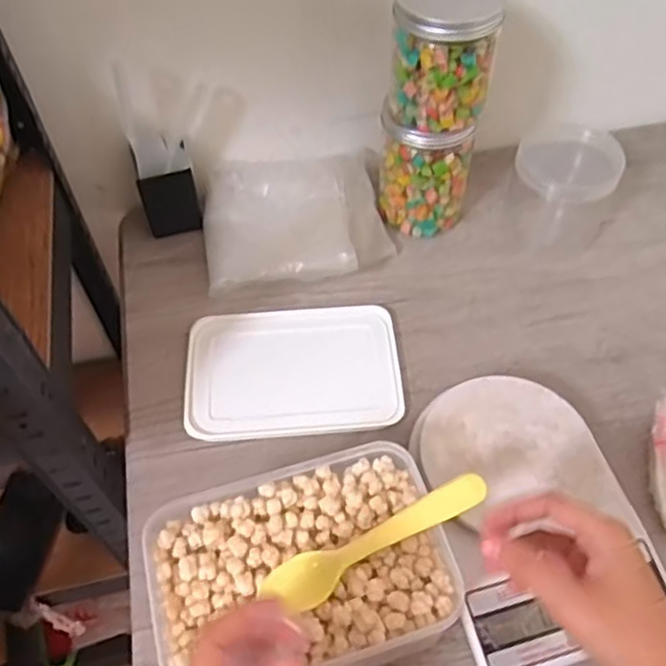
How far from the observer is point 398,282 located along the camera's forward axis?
657mm

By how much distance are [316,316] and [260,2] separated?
0.945 ft

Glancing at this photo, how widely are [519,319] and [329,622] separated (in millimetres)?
353

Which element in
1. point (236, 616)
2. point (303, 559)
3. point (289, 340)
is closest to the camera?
point (236, 616)

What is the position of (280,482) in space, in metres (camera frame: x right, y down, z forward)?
(-0.036, 0.101, 0.451)

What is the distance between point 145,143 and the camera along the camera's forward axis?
24.70 inches

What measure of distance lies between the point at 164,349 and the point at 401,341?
0.217 metres

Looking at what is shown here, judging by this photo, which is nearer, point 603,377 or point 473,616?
point 473,616

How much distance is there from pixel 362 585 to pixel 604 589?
0.144 metres

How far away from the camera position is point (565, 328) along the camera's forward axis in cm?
62.7

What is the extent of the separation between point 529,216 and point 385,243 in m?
0.161

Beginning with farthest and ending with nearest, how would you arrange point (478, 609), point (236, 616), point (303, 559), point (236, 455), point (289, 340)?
point (289, 340) > point (236, 455) > point (478, 609) > point (303, 559) > point (236, 616)

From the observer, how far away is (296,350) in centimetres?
61.3

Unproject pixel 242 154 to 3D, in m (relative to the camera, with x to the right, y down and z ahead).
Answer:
(-0.097, -0.191, 0.712)

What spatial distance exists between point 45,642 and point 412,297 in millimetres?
868

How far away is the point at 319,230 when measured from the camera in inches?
25.67

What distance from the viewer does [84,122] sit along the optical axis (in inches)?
26.33

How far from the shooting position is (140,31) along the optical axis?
0.616m

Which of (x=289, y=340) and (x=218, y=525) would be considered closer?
(x=218, y=525)

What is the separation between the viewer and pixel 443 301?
647 mm

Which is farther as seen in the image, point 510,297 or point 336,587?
point 510,297

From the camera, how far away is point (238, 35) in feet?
2.040

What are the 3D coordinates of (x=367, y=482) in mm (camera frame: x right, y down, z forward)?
(23, 101, 453)
